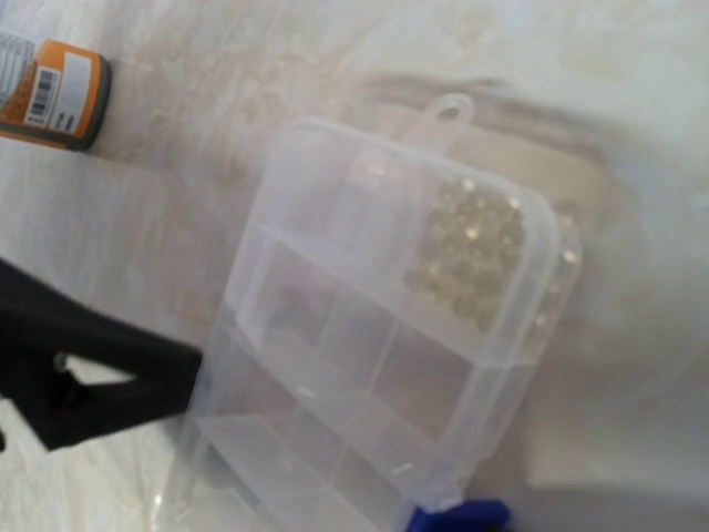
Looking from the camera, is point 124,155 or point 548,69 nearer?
point 548,69

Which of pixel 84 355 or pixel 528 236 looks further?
pixel 84 355

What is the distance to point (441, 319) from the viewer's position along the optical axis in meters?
0.11

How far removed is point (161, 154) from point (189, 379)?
9.9 centimetres

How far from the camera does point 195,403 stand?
14.8 cm

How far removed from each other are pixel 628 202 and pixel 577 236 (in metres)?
0.01

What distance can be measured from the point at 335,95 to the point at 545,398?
0.09 m

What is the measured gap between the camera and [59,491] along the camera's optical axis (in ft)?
0.83

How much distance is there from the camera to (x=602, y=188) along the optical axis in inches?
3.55

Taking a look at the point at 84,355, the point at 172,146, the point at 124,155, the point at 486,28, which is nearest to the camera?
the point at 486,28

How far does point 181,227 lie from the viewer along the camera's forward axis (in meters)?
0.19

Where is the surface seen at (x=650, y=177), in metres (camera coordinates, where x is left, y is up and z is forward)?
(-0.049, 0.014, 0.084)

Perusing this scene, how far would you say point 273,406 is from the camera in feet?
0.46

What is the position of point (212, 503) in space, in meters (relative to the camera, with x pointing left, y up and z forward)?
(0.040, -0.070, 0.157)

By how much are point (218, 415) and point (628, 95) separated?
0.12 m

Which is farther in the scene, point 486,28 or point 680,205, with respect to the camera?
point 486,28

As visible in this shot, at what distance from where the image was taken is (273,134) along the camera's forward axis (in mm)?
157

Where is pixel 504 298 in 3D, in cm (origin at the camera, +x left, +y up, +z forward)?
(-2.8, -0.6, 9.9)

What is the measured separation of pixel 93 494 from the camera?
0.724ft

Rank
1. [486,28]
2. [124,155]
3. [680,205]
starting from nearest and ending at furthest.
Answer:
[680,205], [486,28], [124,155]

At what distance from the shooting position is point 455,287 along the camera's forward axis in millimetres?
108

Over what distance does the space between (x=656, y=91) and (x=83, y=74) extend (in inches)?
9.74
